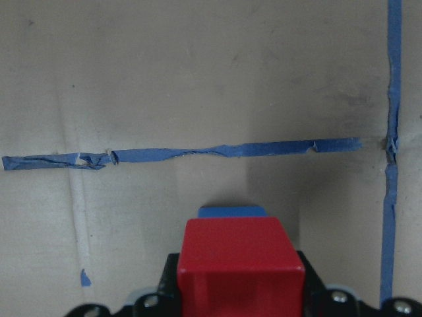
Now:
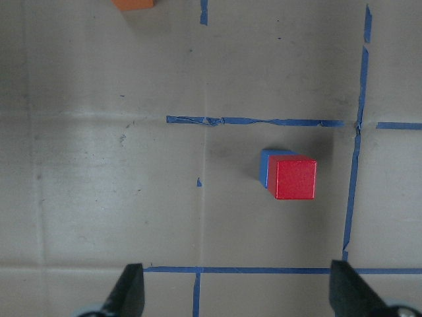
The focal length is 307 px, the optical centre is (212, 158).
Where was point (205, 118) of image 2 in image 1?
[78, 156]
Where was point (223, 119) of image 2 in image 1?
[114, 154]
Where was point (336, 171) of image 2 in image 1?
[353, 237]
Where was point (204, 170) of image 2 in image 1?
[90, 256]
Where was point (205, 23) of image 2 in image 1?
out of view
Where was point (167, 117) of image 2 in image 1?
[4, 159]
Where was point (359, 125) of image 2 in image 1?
[393, 143]
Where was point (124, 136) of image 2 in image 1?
out of view
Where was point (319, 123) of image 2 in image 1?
[310, 147]
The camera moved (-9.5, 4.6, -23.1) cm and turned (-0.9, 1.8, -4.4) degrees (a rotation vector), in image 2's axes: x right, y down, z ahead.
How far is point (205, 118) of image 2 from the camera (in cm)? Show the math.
In image 1: (78, 156)
Lens distortion: small
With the camera's turn undone = (78, 156) rotated by (0.9, -1.8, 4.4) degrees = (67, 140)
Disparity in x = 67 − 205 = -138 px
Pixels from centre = 67 − 212 = -145 px
Depth = (focal length × move right − pixels from centre × move ahead) / disparity = (307 × (-9.5) − (-145) × (-23.1)) / (-138) = (-2916.5 − 3349.5) / (-138) = -6266 / (-138) = 45.4 cm
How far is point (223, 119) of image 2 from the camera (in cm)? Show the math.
In image 1: (114, 154)
Lens distortion: small
With the camera's turn undone = (114, 154) rotated by (0.9, -1.8, 4.4) degrees = (104, 141)
Disparity in x = 104 − 223 = -119 px
Pixels from centre = 104 − 212 = -108 px
Depth = (focal length × move right − pixels from centre × move ahead) / disparity = (307 × (-9.5) − (-108) × (-23.1)) / (-119) = (-2916.5 − 2494.8) / (-119) = -5411.3 / (-119) = 45.5 cm
